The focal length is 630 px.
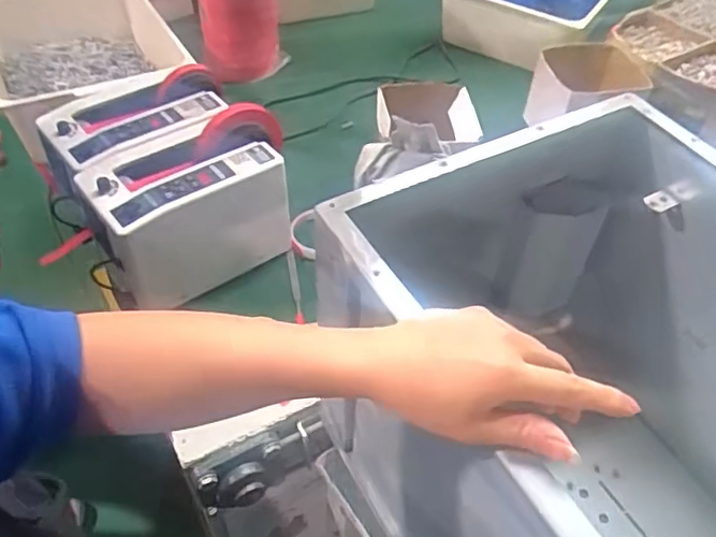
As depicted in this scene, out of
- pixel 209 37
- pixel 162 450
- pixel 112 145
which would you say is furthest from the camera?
pixel 162 450

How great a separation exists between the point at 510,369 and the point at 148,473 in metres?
1.182

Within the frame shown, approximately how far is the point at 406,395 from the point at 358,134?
69.6 centimetres

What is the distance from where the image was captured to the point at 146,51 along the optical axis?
110.0 centimetres

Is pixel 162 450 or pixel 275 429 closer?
pixel 275 429

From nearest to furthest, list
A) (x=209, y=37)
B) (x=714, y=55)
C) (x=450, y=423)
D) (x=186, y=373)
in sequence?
(x=450, y=423)
(x=186, y=373)
(x=714, y=55)
(x=209, y=37)

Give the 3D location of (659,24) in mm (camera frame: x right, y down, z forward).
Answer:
(512, -414, 1074)

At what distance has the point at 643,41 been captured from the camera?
1.077 m

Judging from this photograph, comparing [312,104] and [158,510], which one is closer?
[312,104]

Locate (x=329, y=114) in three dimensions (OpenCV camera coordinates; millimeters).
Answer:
(-49, -258, 1063)

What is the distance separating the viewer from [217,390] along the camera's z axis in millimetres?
355

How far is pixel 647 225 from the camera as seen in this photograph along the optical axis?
59.4 centimetres

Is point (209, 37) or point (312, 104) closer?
point (312, 104)

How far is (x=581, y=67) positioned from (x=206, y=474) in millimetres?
806

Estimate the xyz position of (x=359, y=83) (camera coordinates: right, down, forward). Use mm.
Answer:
(2, -319, 1090)

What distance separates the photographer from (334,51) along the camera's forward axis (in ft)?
3.894

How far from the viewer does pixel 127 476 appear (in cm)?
130.5

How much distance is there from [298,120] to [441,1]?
0.363 meters

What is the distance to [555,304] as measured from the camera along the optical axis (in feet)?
2.287

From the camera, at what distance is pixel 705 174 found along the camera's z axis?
1.724 feet

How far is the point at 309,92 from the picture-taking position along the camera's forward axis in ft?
3.620

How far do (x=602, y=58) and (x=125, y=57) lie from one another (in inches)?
30.97

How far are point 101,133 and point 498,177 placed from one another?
50.9 cm
